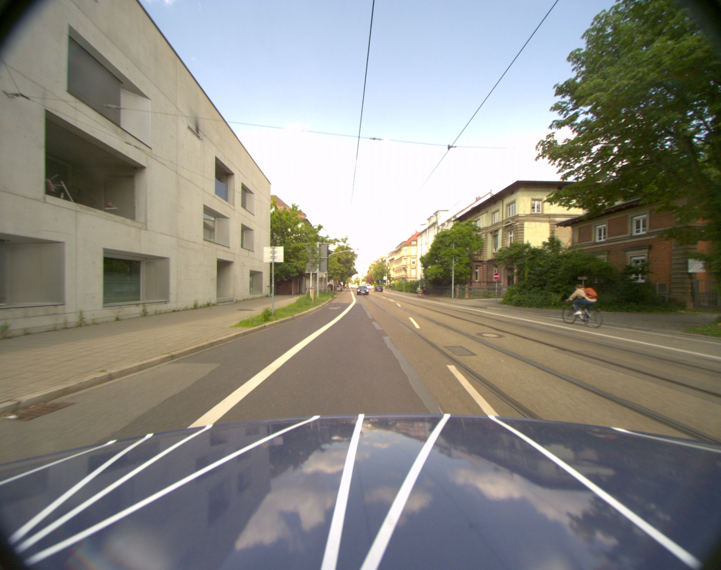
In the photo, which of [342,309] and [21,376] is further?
[342,309]

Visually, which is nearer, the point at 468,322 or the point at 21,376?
the point at 21,376

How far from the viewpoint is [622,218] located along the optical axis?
18.4 meters

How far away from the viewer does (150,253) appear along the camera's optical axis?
1113 cm

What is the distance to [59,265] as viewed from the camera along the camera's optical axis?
304 inches

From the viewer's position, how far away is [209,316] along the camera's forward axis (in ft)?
40.6

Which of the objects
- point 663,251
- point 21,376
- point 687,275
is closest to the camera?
point 21,376

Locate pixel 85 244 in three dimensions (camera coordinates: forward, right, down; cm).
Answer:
(843, -922, -144)

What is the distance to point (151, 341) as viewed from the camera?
724cm

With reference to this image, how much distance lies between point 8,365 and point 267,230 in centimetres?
2262

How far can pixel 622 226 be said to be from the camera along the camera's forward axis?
18.4 meters

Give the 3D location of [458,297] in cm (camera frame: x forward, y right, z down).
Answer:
(3077, 1175, 120)

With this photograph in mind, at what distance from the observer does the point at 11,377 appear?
4.42m

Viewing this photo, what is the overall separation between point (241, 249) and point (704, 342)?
24.5m

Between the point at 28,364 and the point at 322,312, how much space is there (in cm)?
1157

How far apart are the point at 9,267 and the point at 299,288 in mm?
27439

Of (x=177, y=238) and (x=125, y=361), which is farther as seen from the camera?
(x=177, y=238)

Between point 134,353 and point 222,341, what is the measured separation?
193 cm

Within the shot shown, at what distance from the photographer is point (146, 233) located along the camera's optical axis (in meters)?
10.9

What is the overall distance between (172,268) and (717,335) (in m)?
21.7

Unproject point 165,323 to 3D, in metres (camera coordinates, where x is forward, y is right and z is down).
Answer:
(10.04, -7.80, 1.40)

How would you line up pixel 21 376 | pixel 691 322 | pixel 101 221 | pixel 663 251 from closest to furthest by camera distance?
pixel 21 376 → pixel 101 221 → pixel 691 322 → pixel 663 251

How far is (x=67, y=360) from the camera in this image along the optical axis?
542 centimetres
